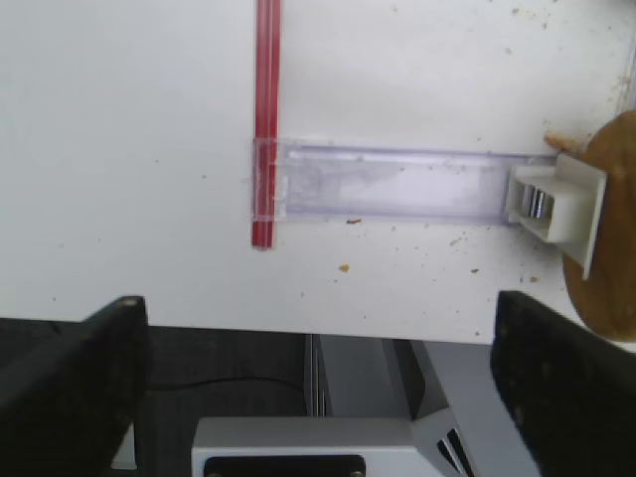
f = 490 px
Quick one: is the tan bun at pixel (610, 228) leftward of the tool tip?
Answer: no
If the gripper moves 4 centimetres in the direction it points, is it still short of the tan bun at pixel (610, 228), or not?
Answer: yes
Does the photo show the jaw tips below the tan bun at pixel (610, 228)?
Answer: yes
